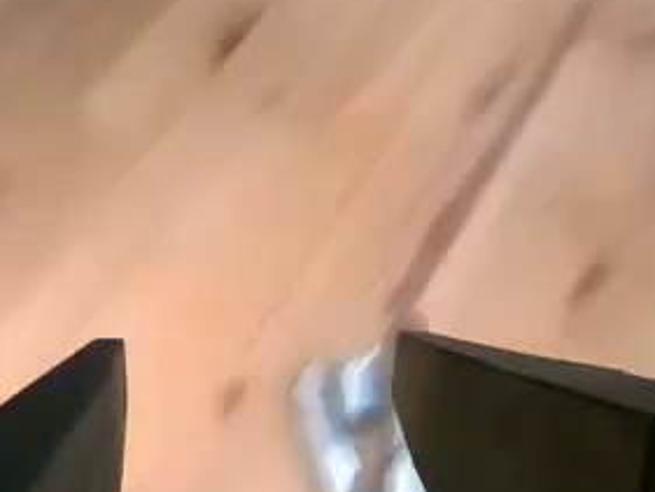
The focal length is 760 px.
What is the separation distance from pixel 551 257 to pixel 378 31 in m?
0.134

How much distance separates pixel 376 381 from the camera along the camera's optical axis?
0.932 feet

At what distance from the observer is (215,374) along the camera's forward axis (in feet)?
0.923

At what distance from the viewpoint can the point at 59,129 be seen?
330mm

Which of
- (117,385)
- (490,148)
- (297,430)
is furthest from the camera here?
(490,148)

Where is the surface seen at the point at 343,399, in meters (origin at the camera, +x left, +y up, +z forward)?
(-0.005, -0.056, 0.280)

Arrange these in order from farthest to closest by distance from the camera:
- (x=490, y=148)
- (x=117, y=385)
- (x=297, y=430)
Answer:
(x=490, y=148) > (x=297, y=430) > (x=117, y=385)

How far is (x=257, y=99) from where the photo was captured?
0.344 metres

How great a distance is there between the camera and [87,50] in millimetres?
354

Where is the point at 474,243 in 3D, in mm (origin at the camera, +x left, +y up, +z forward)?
(-56, 1, 315)

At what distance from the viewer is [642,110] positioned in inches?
13.82

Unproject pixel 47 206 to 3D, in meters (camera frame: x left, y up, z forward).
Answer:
(0.121, 0.017, 0.311)

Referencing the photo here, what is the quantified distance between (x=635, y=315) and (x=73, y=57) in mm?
267

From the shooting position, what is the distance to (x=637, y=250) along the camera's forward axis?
0.318m

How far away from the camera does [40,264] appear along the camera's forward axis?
0.975ft

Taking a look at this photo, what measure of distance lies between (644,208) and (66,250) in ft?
0.770

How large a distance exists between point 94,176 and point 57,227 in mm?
29

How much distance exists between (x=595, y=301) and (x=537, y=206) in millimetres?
45

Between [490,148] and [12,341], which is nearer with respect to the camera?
[12,341]

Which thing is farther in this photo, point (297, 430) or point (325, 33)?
point (325, 33)

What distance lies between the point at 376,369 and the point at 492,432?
8.03 inches

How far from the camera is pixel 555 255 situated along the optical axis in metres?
0.315

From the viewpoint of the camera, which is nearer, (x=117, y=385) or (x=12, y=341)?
(x=117, y=385)
